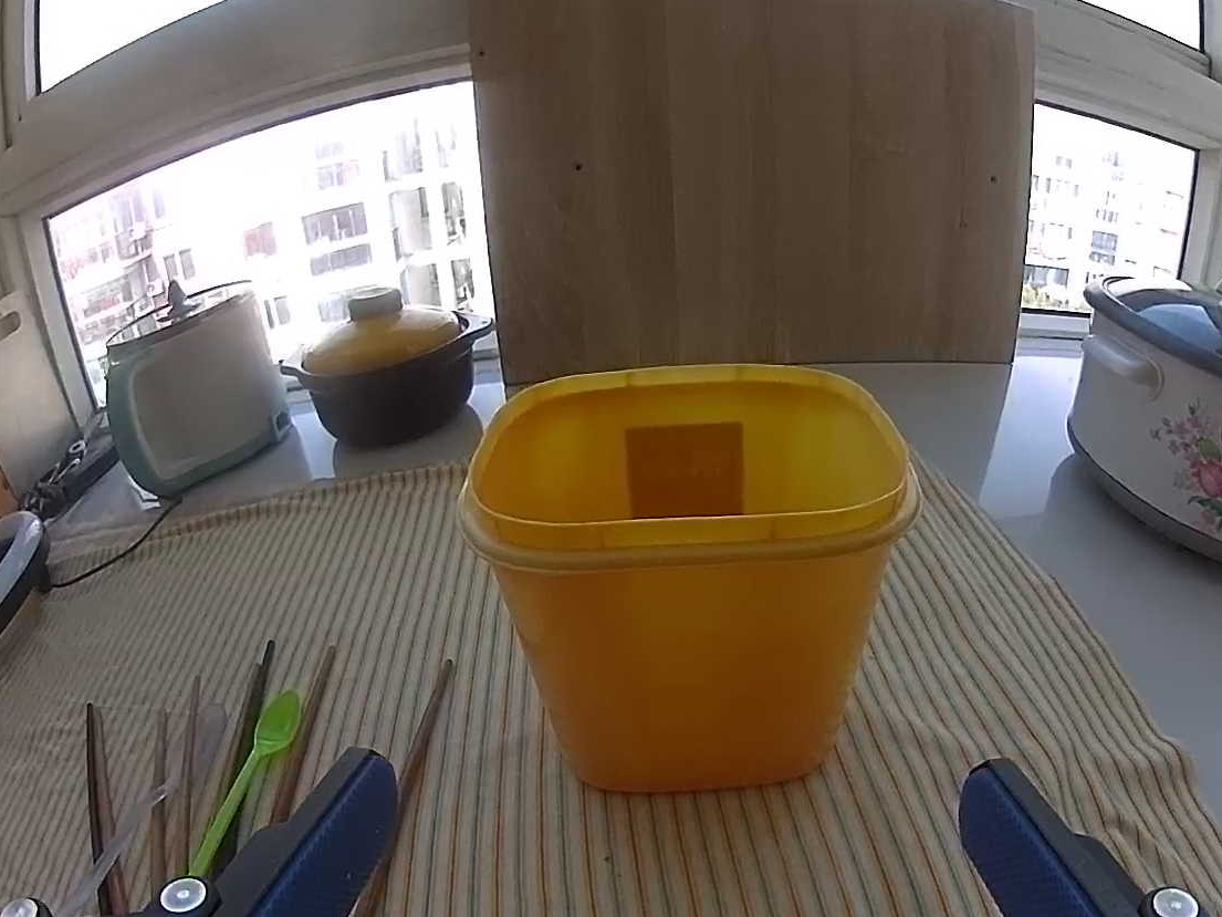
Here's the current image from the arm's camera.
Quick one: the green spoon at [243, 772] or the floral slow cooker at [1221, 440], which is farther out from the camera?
the floral slow cooker
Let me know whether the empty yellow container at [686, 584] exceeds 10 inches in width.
no
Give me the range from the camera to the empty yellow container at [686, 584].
approx. 7.5 inches
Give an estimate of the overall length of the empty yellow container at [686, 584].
approx. 6.8 inches
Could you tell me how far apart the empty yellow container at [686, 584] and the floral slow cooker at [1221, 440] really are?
approx. 14.8 inches
